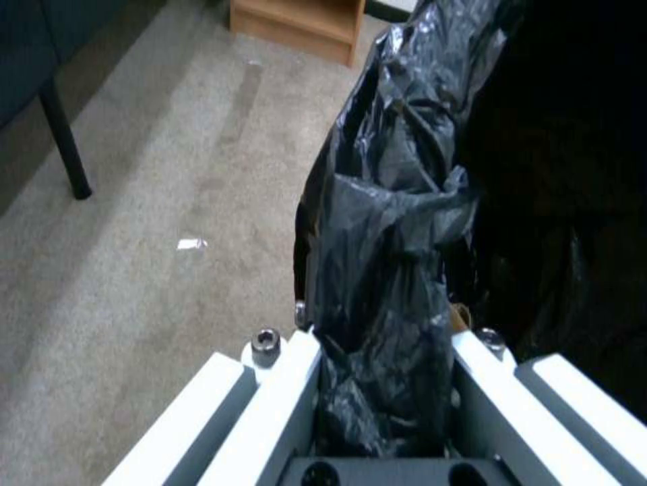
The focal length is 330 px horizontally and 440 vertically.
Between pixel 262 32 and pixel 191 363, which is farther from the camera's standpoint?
pixel 262 32

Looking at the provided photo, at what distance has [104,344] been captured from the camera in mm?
475

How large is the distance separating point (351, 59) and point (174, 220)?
688 millimetres

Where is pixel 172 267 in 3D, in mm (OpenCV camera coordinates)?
(-253, 34, 563)

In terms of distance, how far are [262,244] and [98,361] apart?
0.29 metres

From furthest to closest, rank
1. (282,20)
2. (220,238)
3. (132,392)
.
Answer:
(282,20), (220,238), (132,392)

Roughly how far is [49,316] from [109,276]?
85 millimetres

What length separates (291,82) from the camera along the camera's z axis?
93.7 centimetres

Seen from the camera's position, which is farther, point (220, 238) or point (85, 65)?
point (85, 65)

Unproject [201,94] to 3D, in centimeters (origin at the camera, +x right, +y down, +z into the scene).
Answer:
(-30.0, -27.6, 82.9)

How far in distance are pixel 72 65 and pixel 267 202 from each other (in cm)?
55.9

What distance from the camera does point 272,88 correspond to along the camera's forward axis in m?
0.90

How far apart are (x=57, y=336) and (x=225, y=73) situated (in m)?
0.62

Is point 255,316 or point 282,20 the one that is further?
point 282,20

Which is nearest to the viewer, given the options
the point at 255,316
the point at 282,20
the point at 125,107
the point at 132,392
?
the point at 132,392

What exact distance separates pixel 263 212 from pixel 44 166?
1.342 feet

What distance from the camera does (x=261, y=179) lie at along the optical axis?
71.4 cm

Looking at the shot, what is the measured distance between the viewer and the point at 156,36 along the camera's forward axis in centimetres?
92.8

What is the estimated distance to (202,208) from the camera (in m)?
0.64

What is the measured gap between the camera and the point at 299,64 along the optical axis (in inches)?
39.20

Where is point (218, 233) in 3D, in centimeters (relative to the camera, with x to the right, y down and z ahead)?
(-19.2, -1.0, 61.8)

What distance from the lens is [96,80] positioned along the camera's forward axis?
2.551 ft

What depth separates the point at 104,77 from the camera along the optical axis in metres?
0.79
